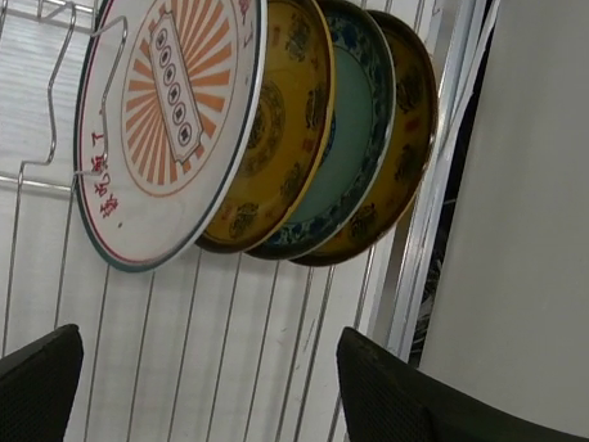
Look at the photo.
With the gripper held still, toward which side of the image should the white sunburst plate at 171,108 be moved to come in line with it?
Right.
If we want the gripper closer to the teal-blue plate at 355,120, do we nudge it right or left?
Right.
